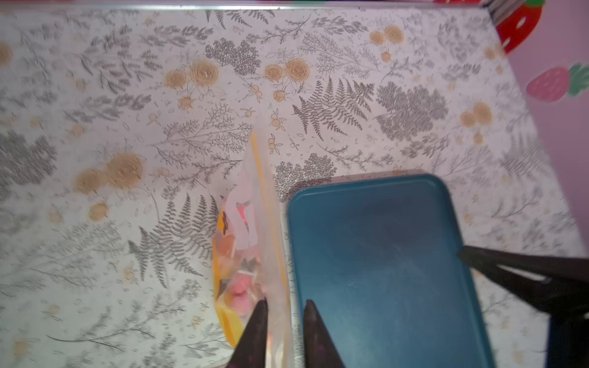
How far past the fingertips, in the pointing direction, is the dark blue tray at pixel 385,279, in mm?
138 mm
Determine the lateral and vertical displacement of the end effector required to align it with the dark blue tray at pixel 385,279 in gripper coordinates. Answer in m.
right: 0.135 m, down: 0.142 m
